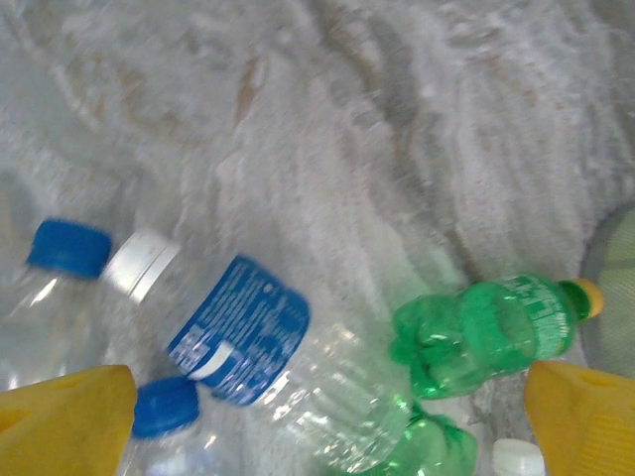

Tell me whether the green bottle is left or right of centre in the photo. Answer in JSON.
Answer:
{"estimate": "right"}
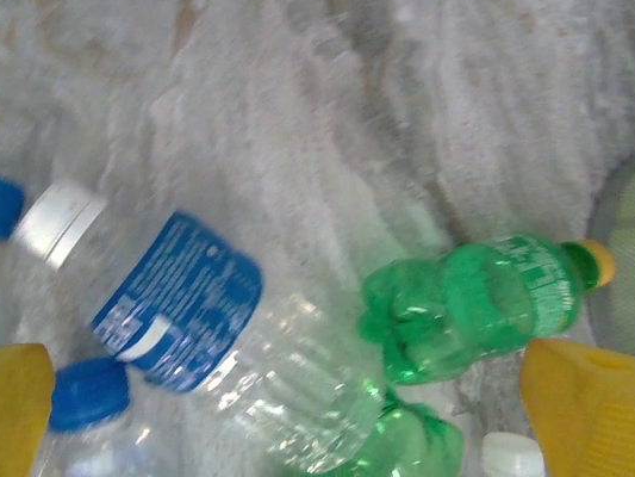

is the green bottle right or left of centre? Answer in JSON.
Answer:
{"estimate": "right"}
